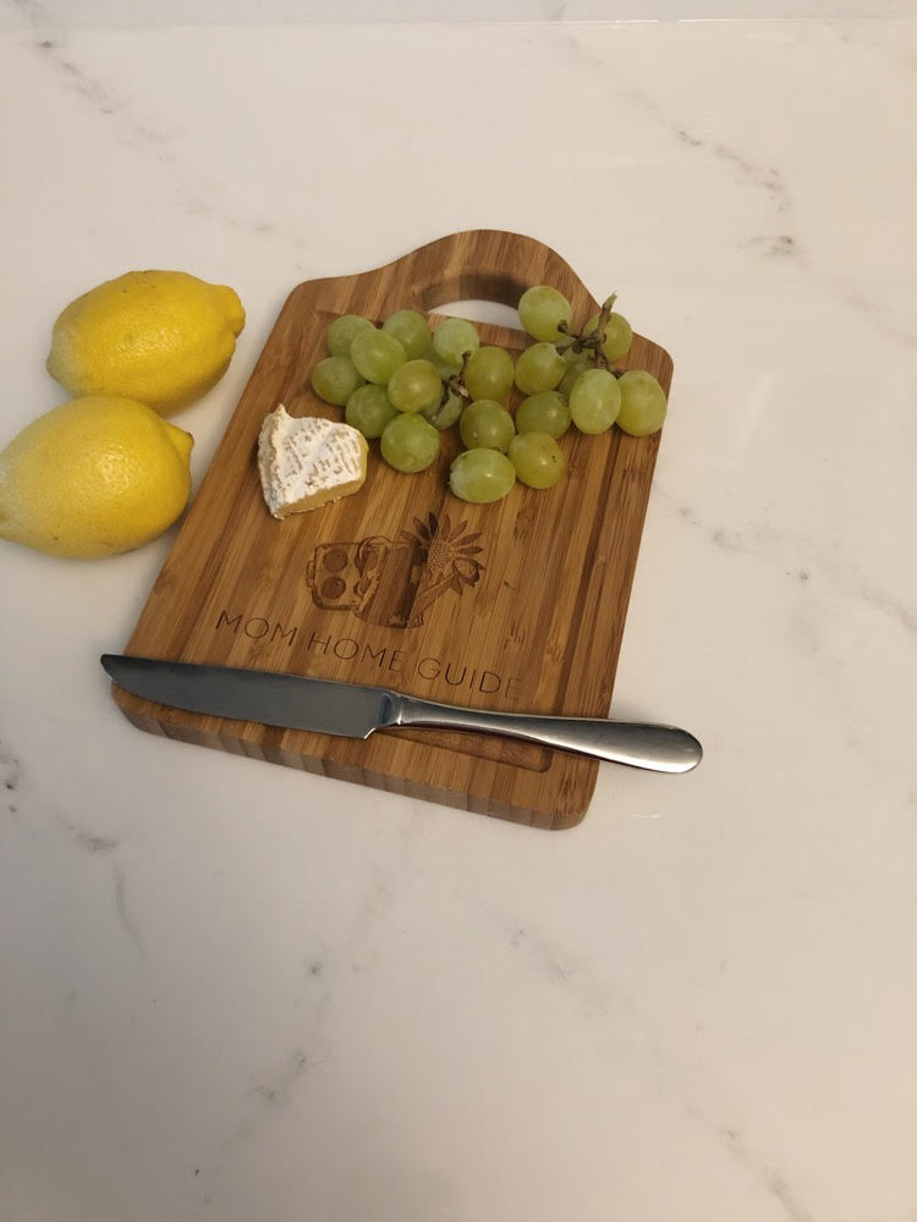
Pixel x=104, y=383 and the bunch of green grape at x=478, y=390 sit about 0.159 m from each other.
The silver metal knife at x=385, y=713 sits 0.559 m from the camera.
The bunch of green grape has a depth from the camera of 0.631 m.
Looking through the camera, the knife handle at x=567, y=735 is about 0.556 m away.
